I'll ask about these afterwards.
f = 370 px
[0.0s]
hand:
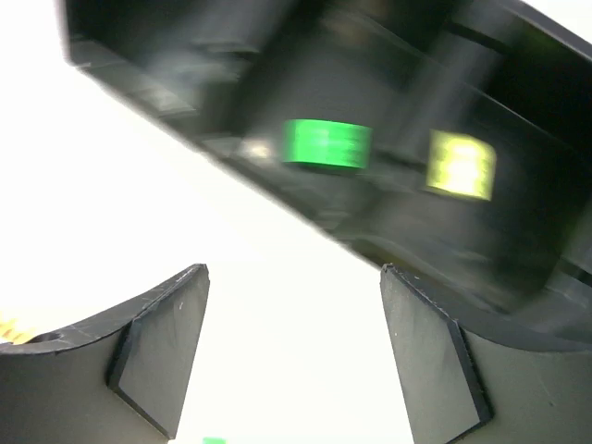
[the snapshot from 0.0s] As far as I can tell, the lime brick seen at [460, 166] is 10.7 inches from the camera.
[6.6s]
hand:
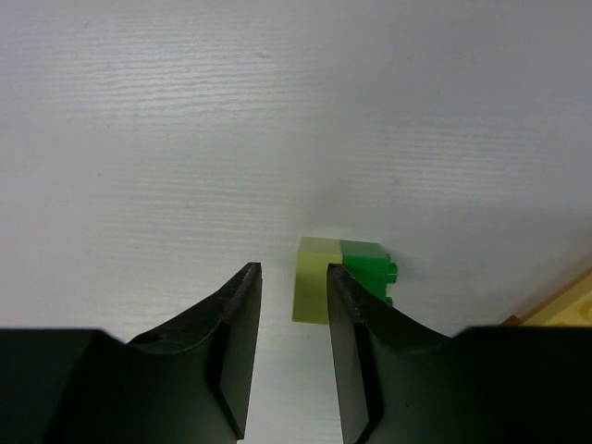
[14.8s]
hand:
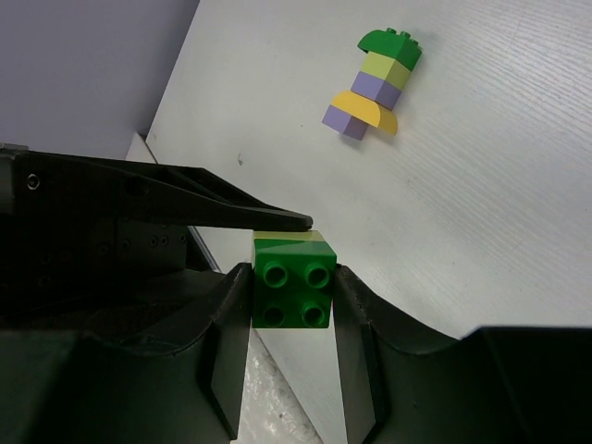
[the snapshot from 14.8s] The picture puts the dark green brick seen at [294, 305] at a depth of 5.5 inches.
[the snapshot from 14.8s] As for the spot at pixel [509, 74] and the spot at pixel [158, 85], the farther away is the spot at pixel [158, 85].
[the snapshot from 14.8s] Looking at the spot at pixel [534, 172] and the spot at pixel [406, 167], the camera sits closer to the spot at pixel [534, 172].
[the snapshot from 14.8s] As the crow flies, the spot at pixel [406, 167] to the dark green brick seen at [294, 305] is 9.1 inches.
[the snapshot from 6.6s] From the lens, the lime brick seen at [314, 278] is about 5.9 inches away.
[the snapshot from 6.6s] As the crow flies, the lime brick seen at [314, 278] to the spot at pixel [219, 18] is 5.0 inches.
